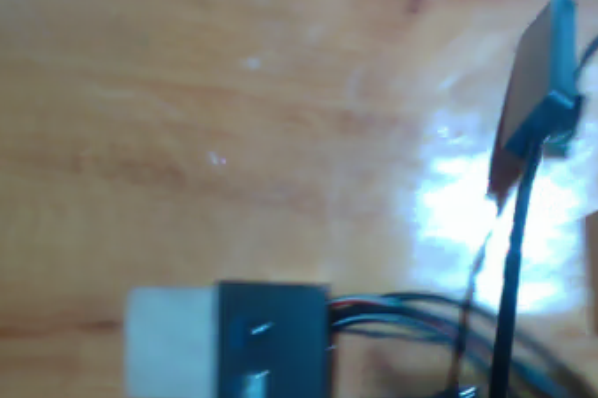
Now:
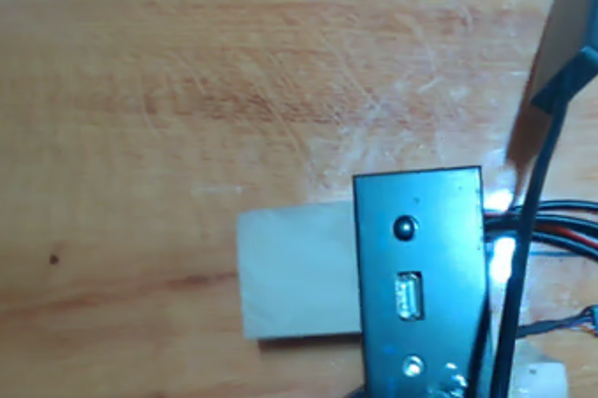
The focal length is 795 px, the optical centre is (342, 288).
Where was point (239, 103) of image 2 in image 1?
[156, 170]
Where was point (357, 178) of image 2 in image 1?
[221, 284]
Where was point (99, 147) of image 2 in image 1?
[30, 196]
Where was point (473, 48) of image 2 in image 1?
[367, 146]
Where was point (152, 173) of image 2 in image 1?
[75, 225]
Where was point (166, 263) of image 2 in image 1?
[80, 307]
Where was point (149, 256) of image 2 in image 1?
[65, 299]
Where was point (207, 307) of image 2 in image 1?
[112, 350]
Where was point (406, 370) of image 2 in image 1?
out of view
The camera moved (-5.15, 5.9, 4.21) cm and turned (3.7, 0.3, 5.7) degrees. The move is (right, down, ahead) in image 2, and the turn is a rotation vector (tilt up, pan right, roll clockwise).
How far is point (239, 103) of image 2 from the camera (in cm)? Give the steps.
Same point in image 1: (156, 170)
Lens distortion: small
With the camera's turn undone = (156, 170) rotated by (-3.7, -0.3, -5.7) degrees = (145, 241)
Disparity in y = 241 − 103 = 138 px
Pixels from centre = 241 − 288 = -47 px
Depth = (focal length × move down − pixels from centre × move ahead) / disparity = (795 × 5.9 − (-47) × 4.21) / 138 = (4690.5 − (-197.87)) / 138 = 4888.37 / 138 = 35.4 cm
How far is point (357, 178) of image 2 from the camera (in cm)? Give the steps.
Same point in image 1: (221, 284)
Lens distortion: small
With the camera's turn undone = (221, 284) rotated by (-3.7, -0.3, -5.7) degrees = (219, 348)
Disparity in y = 348 − 178 = 170 px
Pixels from centre = 348 − 288 = 60 px
Depth = (focal length × move down − pixels from centre × move ahead) / disparity = (795 × 5.9 − 60 × 4.21) / 170 = (4690.5 − 252.6) / 170 = 4437.9 / 170 = 26.1 cm
